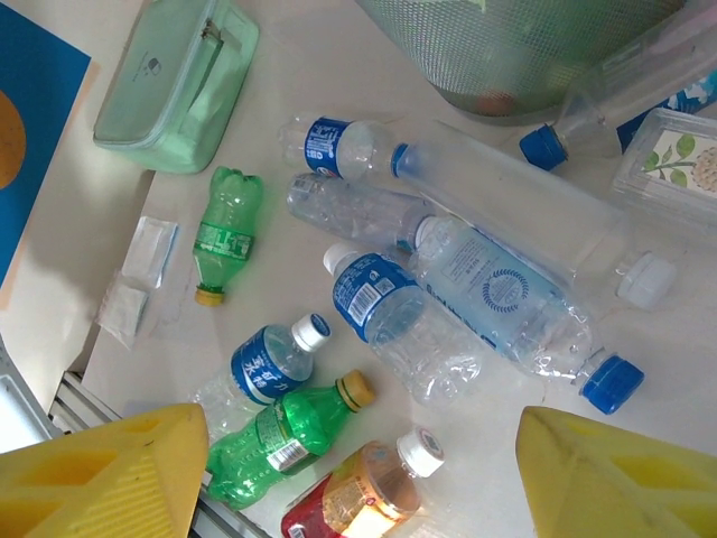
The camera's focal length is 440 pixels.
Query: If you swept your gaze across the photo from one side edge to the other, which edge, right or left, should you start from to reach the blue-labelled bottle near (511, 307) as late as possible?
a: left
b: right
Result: a
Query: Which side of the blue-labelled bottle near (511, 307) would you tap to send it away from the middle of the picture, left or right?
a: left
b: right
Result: a
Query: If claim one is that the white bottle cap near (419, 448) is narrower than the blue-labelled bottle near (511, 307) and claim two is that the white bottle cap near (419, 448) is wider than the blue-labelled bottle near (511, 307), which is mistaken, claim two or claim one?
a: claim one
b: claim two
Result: b
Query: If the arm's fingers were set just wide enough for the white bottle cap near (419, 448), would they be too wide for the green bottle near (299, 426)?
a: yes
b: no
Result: b
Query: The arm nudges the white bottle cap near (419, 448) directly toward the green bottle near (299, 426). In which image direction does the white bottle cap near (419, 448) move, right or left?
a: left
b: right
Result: a
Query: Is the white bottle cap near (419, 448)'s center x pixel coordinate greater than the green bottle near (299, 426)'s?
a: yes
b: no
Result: a
